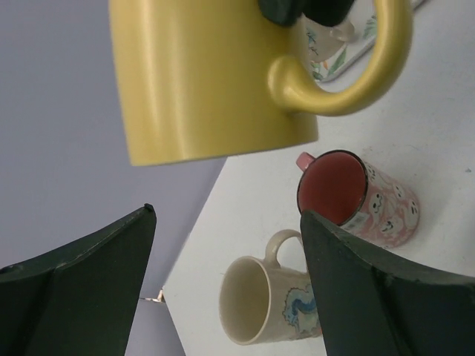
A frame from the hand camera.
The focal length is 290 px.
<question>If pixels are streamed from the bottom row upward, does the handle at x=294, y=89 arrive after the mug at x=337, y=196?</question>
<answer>yes</answer>
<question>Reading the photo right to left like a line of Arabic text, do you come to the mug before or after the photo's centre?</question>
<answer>before</answer>
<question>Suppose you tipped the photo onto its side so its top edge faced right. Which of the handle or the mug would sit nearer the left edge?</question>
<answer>the mug</answer>
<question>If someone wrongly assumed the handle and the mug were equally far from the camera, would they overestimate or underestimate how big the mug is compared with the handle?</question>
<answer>underestimate</answer>
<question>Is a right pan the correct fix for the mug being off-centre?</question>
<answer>yes</answer>
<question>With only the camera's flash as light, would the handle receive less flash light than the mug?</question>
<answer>no</answer>
